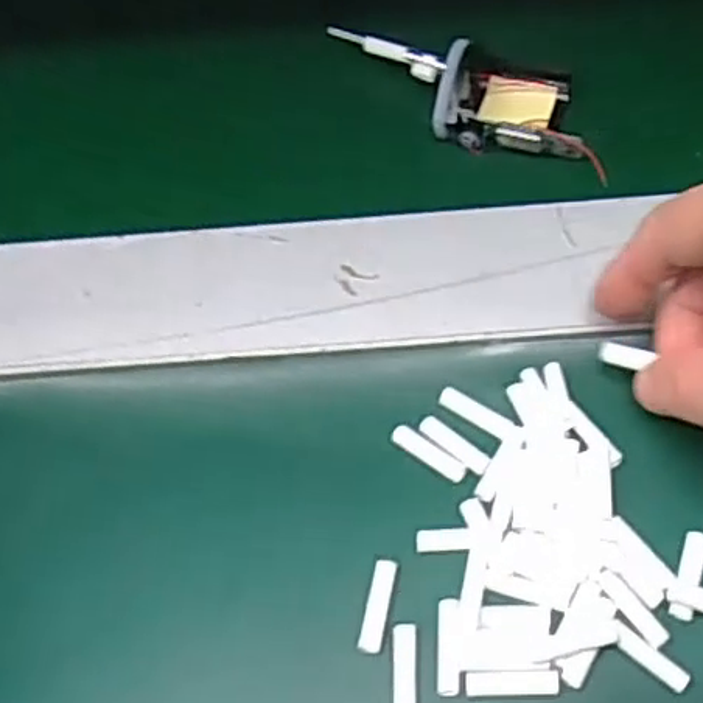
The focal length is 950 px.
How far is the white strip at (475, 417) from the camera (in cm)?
26.7
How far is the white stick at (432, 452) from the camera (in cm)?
26.3
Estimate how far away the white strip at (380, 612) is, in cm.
24.4
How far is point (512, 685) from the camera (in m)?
0.231
